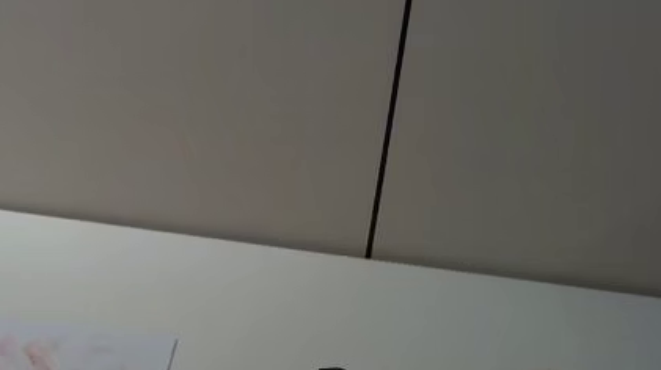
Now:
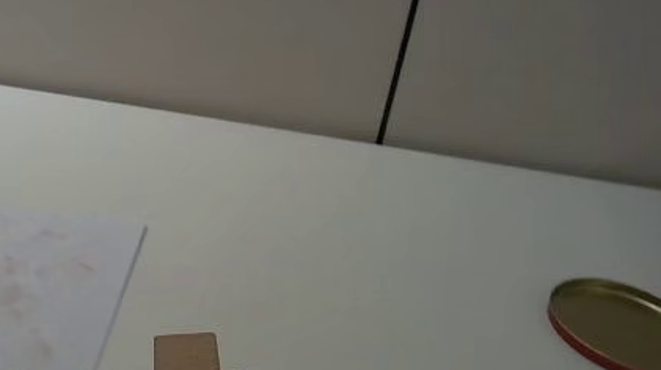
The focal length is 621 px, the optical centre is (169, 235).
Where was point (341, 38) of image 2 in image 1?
[329, 176]
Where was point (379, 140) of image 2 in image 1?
[367, 254]
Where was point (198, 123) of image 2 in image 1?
[216, 246]
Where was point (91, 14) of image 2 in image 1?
[127, 162]
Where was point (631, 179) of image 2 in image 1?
[583, 282]
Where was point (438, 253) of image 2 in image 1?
[414, 354]
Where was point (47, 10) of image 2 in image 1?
[91, 159]
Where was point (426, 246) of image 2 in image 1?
[404, 349]
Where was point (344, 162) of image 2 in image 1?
[338, 276]
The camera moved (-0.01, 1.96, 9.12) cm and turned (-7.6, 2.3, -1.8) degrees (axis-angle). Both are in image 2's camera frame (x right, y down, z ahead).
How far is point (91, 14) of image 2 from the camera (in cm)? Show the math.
Match in image 1: (127, 162)
Lens distortion: small
Corrected for the turn = (127, 162) rotated by (7.6, -2.3, 1.8) degrees = (104, 75)
Shift in y = 75 - 14 = 61 px
Pixels from centre = 75 - 235 = -160 px
Depth = (focal length * move down - pixels from centre * move ahead) / shift = (621 * 1.96 - (-160) * 9.12) / 61 = (1217.16 - (-1459.2)) / 61 = 2676.36 / 61 = 43.9 cm
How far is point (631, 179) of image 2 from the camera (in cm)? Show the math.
Match in image 1: (583, 282)
Lens distortion: too large to triangulate
Estimated depth: about 40.9 cm
